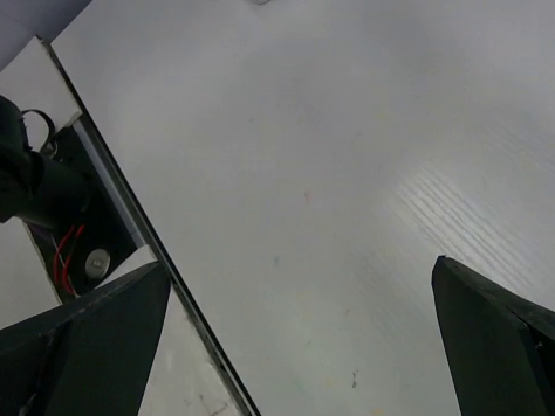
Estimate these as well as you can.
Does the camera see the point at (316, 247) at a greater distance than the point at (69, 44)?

no

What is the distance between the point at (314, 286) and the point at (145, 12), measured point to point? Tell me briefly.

Around 38.5 centimeters.

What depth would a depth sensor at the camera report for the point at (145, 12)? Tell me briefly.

Estimated at 53.6 centimeters.

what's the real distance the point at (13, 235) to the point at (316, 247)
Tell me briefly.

It comes to 36.1 centimeters.

